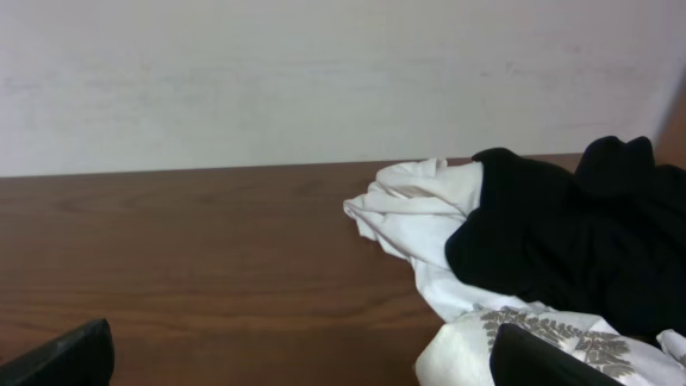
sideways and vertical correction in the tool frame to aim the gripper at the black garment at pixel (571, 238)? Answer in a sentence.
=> The in-plane displacement from the gripper axis to the black garment at pixel (571, 238) amounts to 22.5 cm right and 8.2 cm down.
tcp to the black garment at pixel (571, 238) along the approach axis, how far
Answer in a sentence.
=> In the gripper's forward direction, the gap from the tips to the black garment at pixel (571, 238) measures 21.3 cm.
